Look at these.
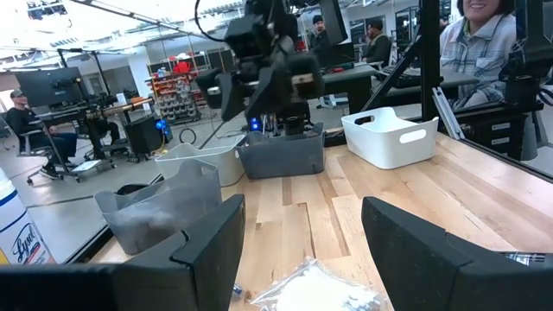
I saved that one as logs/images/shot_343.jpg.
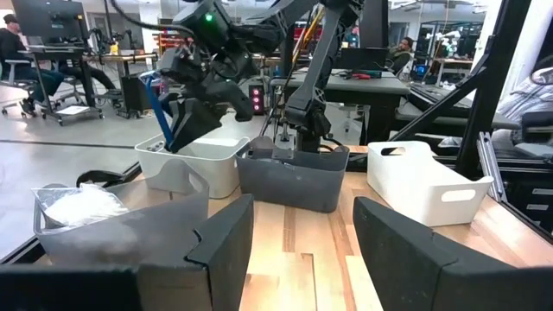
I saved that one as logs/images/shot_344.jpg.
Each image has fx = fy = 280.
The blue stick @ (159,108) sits 37 cm from the gripper's fingertips.
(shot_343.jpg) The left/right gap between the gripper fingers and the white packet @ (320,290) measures 3 cm right.
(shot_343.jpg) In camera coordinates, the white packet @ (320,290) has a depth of 26 cm.
